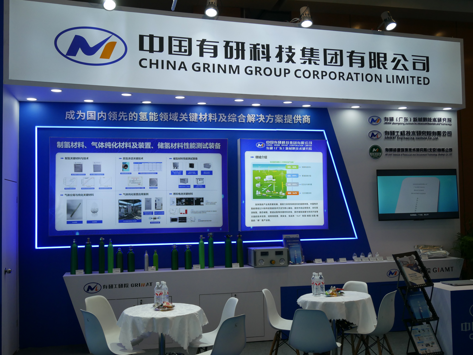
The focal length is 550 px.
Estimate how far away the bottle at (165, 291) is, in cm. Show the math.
Edge pixels: (164, 281), (165, 302)
Actual size ≈ 20.0 cm
Apparent size = sqrt((165 - 164)^2 + (302 - 281)^2) = 21 px
Depth = focal length * actual size / apparent size = 550 * 20.0 / 21 = 523.8 cm
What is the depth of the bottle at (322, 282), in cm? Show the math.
Edge pixels: (321, 272), (323, 295)
Actual size ≈ 23.7 cm
Apparent size = sqrt((323 - 321)^2 + (295 - 272)^2) = 23 px
Depth = focal length * actual size / apparent size = 550 * 23.7 / 23 = 566.7 cm
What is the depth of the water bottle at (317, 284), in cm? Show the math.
Edge pixels: (316, 273), (317, 296)
Actual size ≈ 23.8 cm
Apparent size = sqrt((317 - 316)^2 + (296 - 273)^2) = 23 px
Depth = focal length * actual size / apparent size = 550 * 23.8 / 23 = 569.1 cm
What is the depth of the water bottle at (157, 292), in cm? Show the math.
Edge pixels: (158, 281), (157, 304)
Actual size ≈ 21.1 cm
Apparent size = sqrt((158 - 157)^2 + (304 - 281)^2) = 23 px
Depth = focal length * actual size / apparent size = 550 * 21.1 / 23 = 504.6 cm
